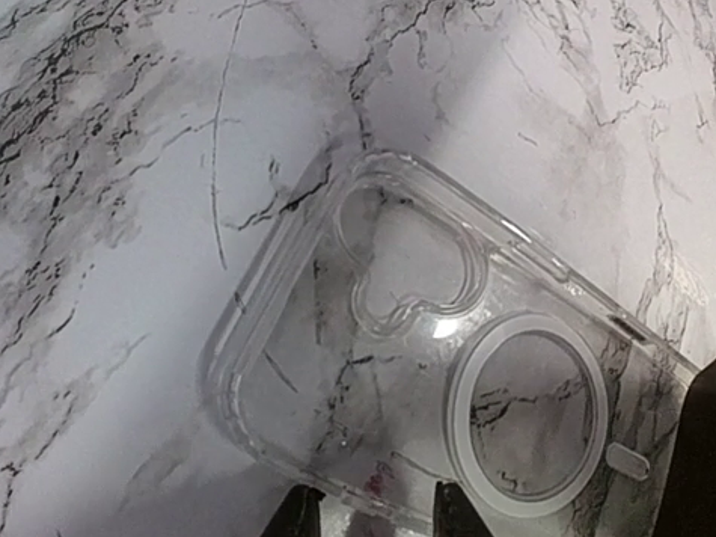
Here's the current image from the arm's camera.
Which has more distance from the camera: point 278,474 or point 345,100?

point 345,100

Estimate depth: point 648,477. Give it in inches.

5.3

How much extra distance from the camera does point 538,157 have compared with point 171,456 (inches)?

2.3

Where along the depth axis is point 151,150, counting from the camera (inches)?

4.2

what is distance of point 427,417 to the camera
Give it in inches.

4.5

